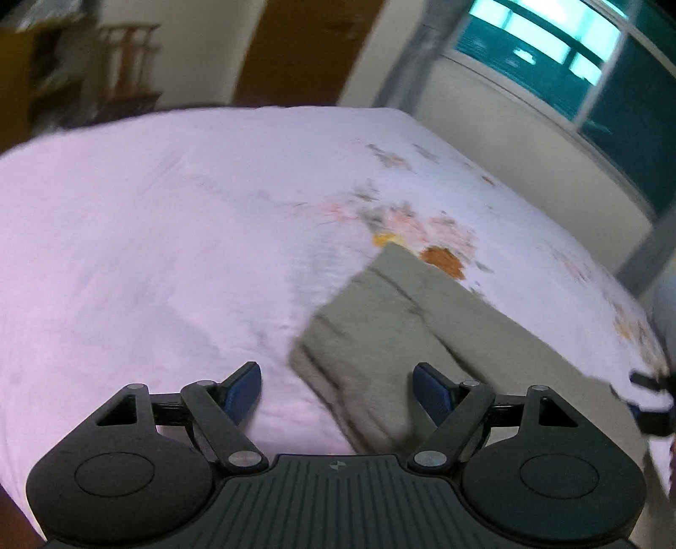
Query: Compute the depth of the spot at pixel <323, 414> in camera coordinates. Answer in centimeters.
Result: 15.9 cm
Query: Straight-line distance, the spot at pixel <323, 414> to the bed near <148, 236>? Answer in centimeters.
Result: 16.8 cm
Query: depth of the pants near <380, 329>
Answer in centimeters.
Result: 17.4 cm
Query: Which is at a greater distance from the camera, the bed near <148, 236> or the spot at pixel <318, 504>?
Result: the bed near <148, 236>
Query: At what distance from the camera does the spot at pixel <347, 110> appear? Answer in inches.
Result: 28.3 in
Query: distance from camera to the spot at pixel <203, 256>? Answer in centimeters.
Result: 20.4 cm
